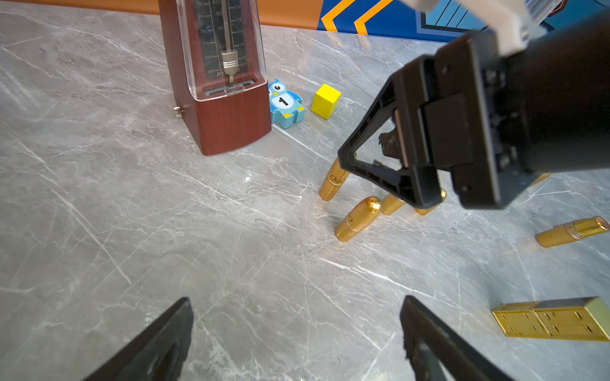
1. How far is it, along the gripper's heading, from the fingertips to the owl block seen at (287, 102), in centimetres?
24.6cm
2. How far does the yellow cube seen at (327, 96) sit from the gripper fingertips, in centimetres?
26.6cm
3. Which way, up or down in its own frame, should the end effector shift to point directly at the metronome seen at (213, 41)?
up
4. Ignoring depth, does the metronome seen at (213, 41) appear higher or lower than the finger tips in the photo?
higher
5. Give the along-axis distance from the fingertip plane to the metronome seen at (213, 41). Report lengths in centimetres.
15.1cm
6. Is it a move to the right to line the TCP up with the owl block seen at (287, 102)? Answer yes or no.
no
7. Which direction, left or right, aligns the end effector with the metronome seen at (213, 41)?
left
